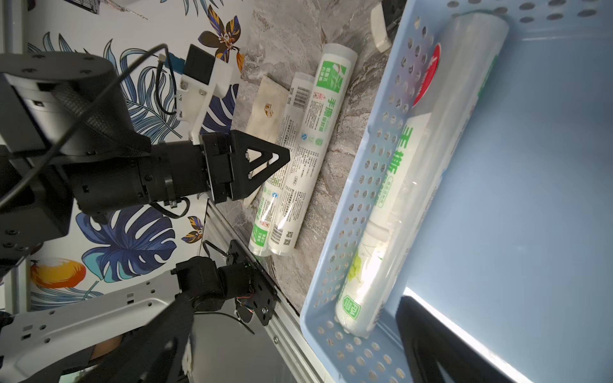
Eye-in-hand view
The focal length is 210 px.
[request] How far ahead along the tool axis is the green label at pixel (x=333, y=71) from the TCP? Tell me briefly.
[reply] 28 cm ahead.
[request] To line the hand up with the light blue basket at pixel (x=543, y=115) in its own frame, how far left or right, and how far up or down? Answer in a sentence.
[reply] The gripper should go 20 cm to the right and 6 cm up.
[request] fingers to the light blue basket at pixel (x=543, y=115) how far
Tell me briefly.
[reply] 24 cm away.
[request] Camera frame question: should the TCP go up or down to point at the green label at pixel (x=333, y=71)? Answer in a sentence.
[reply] Nudge it up.
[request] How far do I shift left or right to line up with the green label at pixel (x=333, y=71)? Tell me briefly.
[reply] Estimate: 5 cm to the right.
